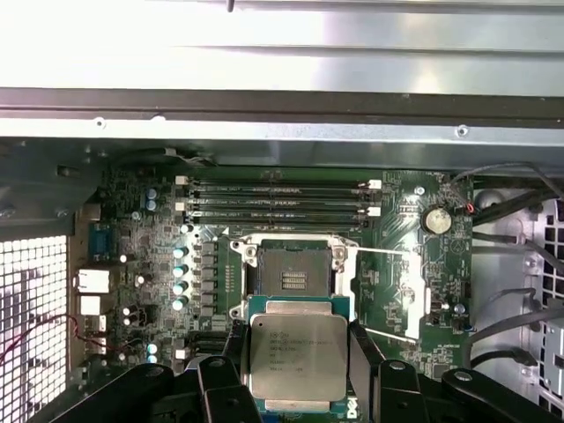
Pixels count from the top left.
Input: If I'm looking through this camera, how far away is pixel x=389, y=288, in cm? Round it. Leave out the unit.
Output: 28
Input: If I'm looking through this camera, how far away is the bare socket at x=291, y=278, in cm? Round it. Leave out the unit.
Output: 28
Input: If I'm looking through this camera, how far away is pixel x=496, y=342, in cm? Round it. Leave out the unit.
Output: 29
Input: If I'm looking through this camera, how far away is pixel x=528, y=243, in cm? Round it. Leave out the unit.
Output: 29
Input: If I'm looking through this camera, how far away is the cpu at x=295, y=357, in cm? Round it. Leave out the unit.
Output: 15
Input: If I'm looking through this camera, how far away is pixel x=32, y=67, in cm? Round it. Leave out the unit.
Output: 30
